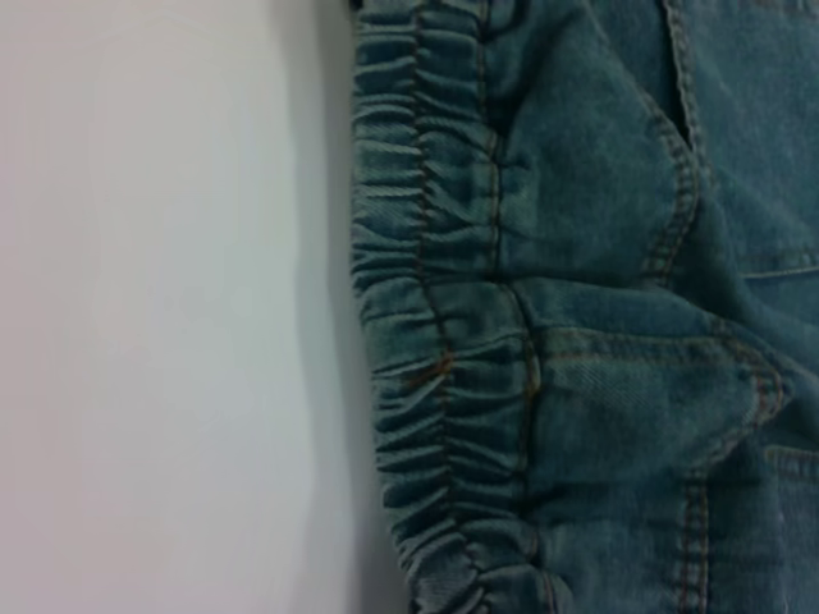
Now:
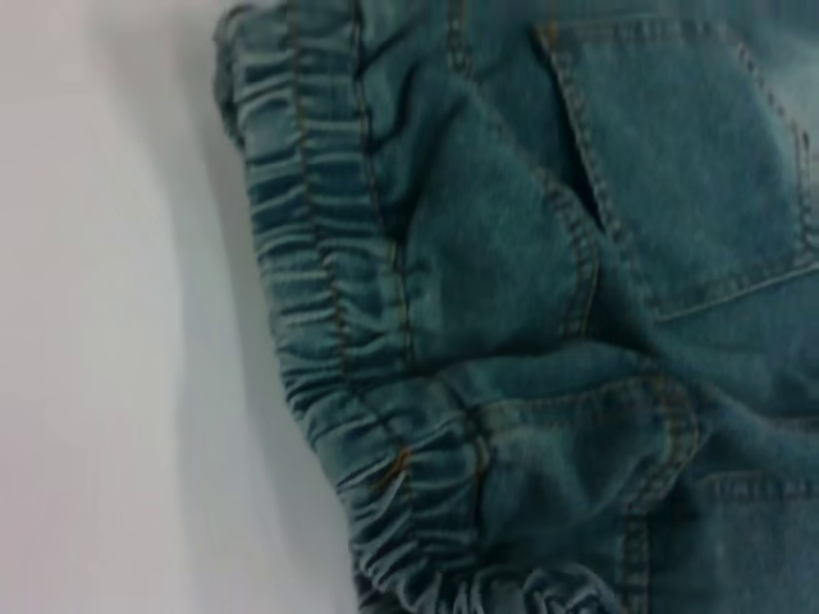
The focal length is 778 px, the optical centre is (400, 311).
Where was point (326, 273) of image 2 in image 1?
[420, 151]
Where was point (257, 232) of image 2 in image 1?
[357, 94]
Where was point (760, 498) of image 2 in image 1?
[812, 476]
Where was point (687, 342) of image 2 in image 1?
[761, 304]
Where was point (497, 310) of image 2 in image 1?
[590, 223]
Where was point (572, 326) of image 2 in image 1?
[657, 264]
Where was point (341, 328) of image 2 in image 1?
[424, 210]
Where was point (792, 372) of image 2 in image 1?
out of view
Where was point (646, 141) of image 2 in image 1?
[740, 100]
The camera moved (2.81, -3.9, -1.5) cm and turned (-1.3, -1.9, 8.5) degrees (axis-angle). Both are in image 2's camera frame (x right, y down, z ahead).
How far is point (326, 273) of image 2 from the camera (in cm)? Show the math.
In image 1: (420, 151)
Lens distortion: small
With the camera's turn undone = (420, 151) rotated by (1.3, 1.9, -8.5) degrees = (421, 129)
Shift in y = 129 - 273 = -144 px
Pixels from centre = 129 - 311 = -182 px
Depth = (focal length * move down - pixels from centre * move ahead) / shift = (778 * (-3.9) - (-182) * (-1.5)) / (-144) = (-3034.2 - 273) / (-144) = -3307.2 / (-144) = 23.0 cm
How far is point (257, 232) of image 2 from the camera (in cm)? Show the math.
In image 1: (357, 94)
Lens distortion: small
With the camera's turn undone = (357, 94) rotated by (1.3, 1.9, -8.5) degrees = (350, 82)
Shift in y = 82 - 232 = -150 px
Pixels from centre = 82 - 311 = -229 px
Depth = (focal length * move down - pixels from centre * move ahead) / shift = (778 * (-3.9) - (-229) * (-1.5)) / (-150) = (-3034.2 - 343.5) / (-150) = -3377.7 / (-150) = 22.5 cm
